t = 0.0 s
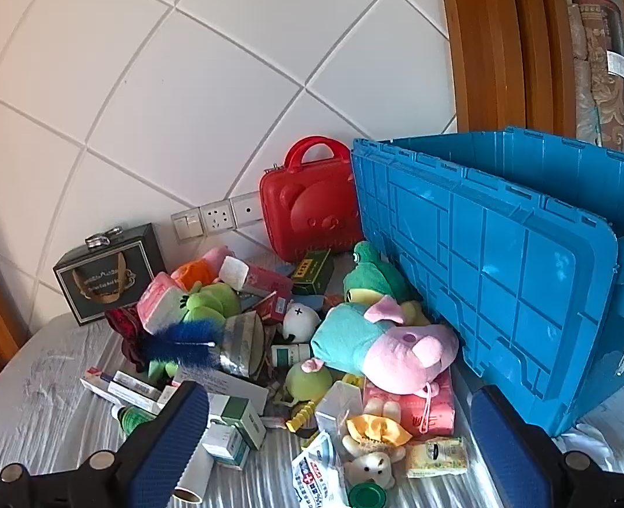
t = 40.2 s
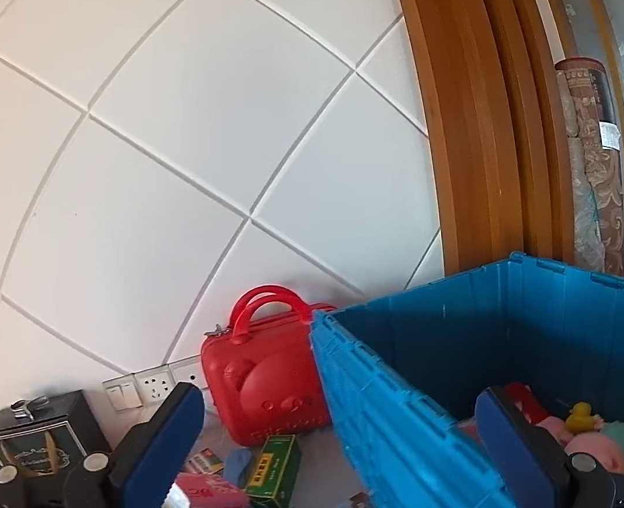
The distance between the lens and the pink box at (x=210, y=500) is 39.0 centimeters.
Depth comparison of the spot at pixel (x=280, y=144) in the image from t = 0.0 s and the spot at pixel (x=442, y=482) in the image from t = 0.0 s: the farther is the spot at pixel (x=280, y=144) in the image from t = 0.0 s.
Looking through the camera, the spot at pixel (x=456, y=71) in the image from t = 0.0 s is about 86.2 centimeters away.
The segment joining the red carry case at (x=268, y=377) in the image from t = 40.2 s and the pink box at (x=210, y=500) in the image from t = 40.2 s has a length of 23.9 centimeters.
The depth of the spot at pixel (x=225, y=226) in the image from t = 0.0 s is 96.6 centimeters.
